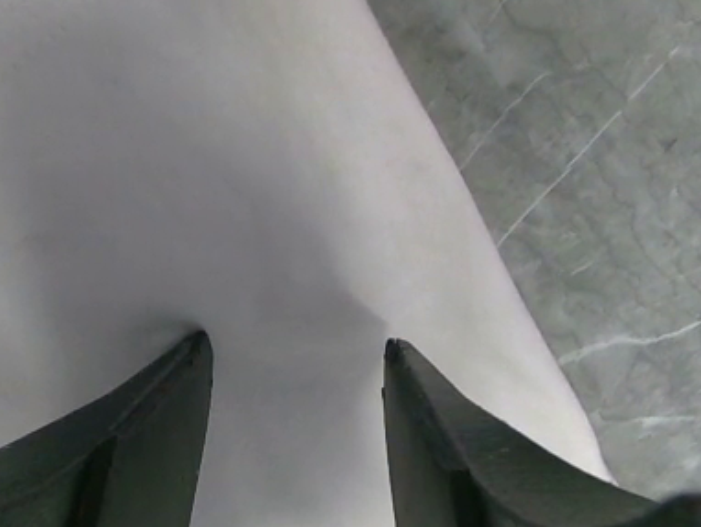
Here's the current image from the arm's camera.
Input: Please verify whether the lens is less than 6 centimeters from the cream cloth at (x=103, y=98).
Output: no
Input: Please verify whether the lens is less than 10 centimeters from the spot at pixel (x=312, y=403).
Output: no
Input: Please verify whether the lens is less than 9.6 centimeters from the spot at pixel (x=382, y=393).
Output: no
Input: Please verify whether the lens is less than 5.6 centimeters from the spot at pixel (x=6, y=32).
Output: no
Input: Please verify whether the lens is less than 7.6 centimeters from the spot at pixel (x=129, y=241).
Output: no
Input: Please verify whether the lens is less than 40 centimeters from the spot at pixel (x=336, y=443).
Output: yes
